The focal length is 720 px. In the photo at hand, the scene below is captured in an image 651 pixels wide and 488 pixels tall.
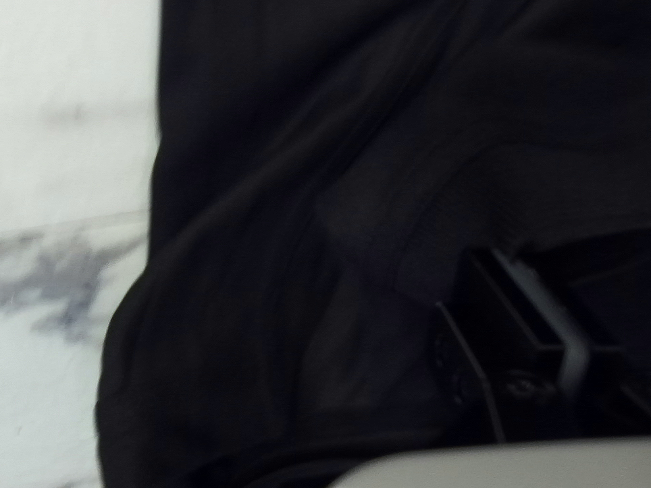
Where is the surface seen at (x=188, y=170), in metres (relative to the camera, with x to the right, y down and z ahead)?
(-0.046, -0.025, 0.239)

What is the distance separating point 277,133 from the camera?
240 millimetres

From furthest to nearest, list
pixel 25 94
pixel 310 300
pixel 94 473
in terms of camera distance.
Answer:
1. pixel 94 473
2. pixel 310 300
3. pixel 25 94

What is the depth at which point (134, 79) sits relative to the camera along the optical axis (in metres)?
0.229

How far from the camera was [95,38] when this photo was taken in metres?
0.221

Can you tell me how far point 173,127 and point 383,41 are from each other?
7.2 centimetres

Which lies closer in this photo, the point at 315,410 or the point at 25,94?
the point at 25,94

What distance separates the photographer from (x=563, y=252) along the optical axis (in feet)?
0.866

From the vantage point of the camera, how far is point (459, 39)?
0.781 ft

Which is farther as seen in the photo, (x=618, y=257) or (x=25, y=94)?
(x=618, y=257)

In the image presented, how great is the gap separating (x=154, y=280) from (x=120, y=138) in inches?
1.97

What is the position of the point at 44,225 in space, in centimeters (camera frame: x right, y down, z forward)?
(-9.9, -0.7, 24.1)

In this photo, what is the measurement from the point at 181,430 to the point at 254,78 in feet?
0.413

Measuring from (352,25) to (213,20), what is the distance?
43 mm

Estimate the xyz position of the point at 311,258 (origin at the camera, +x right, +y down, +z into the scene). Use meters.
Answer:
(-0.006, 0.005, 0.256)

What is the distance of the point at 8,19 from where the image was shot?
21.2 cm

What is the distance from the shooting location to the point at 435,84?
9.48 inches

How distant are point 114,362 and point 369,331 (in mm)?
94

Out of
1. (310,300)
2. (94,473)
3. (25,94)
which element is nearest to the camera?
(25,94)

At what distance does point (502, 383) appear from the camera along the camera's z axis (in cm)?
11.7

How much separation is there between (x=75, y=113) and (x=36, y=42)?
0.025 meters

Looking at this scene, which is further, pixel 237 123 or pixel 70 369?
pixel 70 369

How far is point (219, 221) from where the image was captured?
0.796 feet
